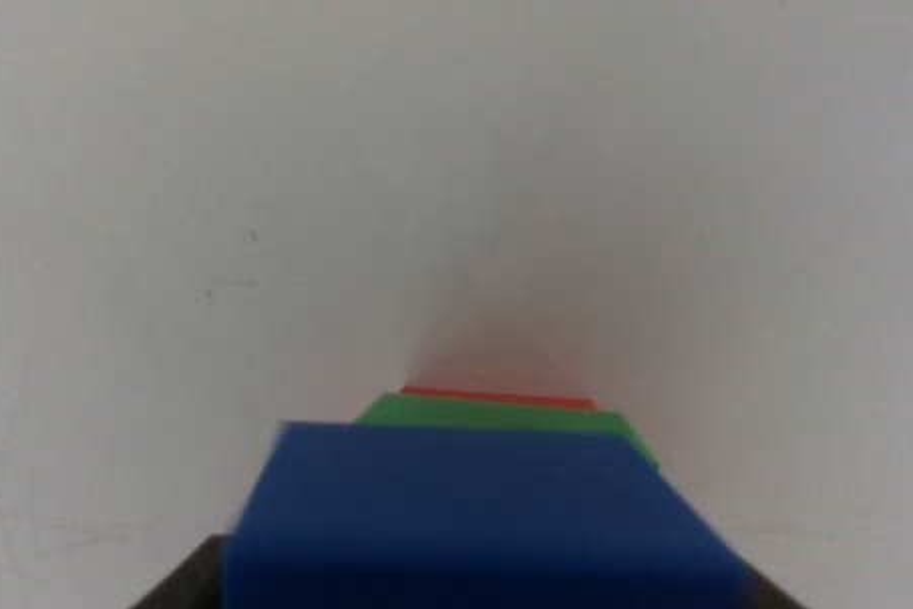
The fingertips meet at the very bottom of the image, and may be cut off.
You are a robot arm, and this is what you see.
Measured sideways from the fingers, the position of the blue cube is 0.2 cm right.
